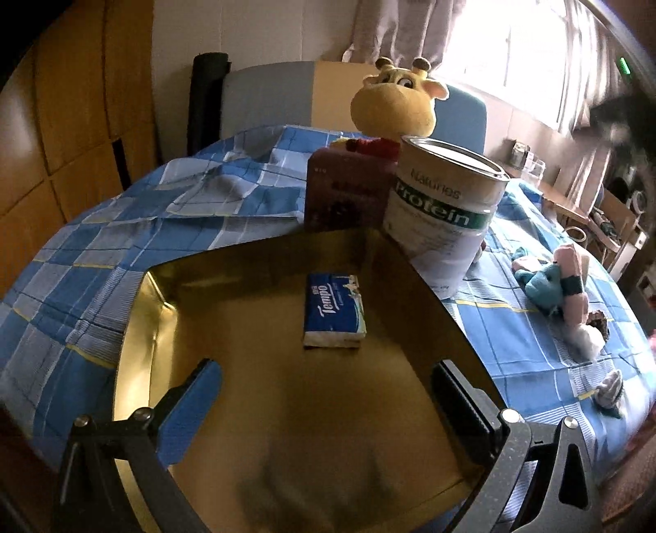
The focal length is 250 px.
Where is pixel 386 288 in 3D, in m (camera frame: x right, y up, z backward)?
(0.069, -0.002, -0.281)

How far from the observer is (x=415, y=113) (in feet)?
0.745

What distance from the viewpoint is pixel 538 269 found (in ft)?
1.007

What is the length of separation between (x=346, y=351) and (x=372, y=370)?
3.1 cm

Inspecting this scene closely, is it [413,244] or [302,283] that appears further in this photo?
[302,283]

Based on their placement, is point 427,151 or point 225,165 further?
point 225,165

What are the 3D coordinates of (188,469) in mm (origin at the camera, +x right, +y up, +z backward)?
(-109, -146, -138)

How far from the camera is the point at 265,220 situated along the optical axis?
0.381 m

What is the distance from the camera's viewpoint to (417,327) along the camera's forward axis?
235 mm

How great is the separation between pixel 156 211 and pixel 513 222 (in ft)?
2.745

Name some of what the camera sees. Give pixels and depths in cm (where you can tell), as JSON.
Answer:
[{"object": "gold tray", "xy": [156, 328], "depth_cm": 23.0}, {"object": "pink rolled cloth", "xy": [574, 283]}]

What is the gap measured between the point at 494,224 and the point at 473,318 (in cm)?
33.0

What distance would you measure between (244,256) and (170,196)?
1.253 feet

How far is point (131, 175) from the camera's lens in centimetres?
83.6

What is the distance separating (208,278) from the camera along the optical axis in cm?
27.1

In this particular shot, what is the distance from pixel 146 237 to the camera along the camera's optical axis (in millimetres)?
358

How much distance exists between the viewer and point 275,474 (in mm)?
146

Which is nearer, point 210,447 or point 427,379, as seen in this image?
point 210,447
